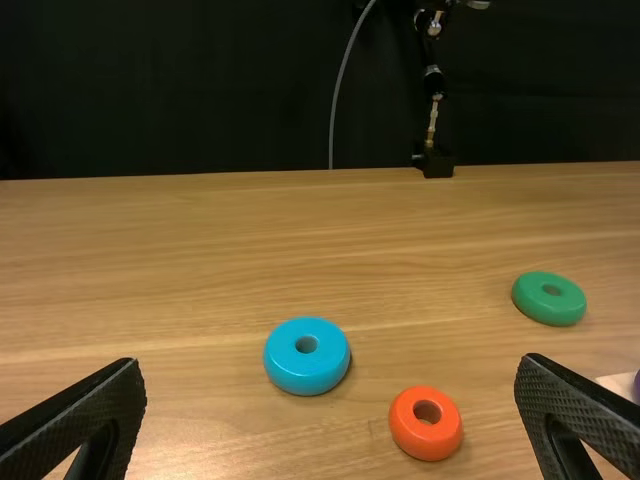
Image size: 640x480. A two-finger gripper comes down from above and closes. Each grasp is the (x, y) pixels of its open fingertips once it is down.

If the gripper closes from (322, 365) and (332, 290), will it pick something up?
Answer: No

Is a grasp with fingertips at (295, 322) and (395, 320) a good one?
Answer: No

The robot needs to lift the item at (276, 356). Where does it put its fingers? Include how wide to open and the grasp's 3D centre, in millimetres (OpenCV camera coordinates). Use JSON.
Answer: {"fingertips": [[250, 361], [363, 361]], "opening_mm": 81, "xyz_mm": [-12, 89, 281]}

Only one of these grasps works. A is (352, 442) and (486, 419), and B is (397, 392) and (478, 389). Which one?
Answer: A

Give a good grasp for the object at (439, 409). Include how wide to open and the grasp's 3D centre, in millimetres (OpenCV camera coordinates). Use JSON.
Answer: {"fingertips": [[372, 410], [478, 453]], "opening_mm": 65, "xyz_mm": [60, 118, 236]}

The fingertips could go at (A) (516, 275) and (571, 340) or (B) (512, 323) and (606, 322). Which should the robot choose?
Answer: A

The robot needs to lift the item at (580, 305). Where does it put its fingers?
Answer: [[499, 286], [596, 323]]

